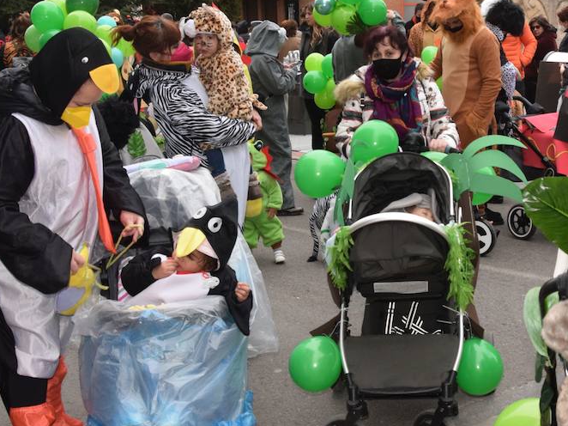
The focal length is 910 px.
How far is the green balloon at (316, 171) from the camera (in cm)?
471.1
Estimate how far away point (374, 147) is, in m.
4.54
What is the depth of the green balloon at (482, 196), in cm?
486.7
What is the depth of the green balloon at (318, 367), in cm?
410.5
